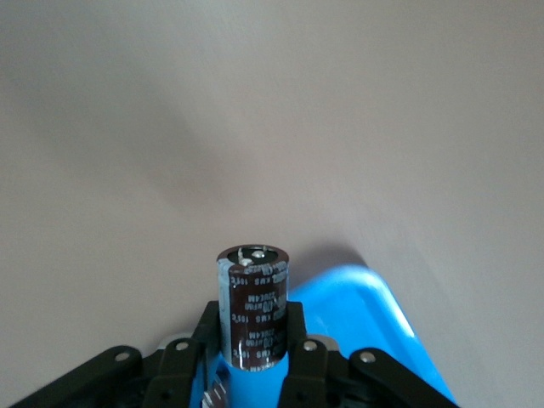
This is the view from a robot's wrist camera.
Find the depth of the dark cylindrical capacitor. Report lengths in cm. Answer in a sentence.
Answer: Its depth is about 13.3 cm.
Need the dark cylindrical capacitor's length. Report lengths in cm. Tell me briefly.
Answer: About 5.3 cm.
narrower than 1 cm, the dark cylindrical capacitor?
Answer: Nope
